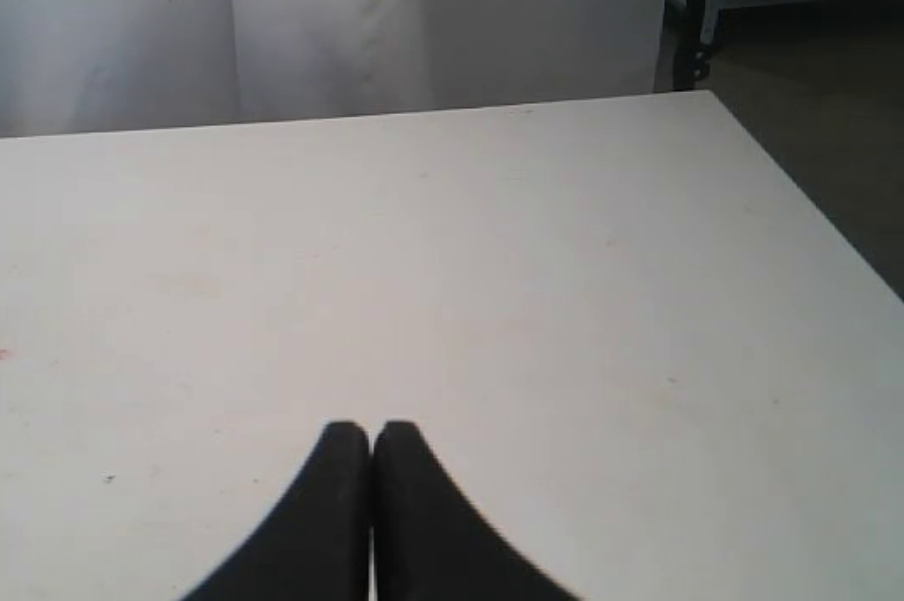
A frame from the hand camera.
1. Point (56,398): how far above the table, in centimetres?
0.0cm.
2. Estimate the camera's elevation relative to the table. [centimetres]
26.8cm.
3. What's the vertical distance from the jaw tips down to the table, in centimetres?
17.1cm.
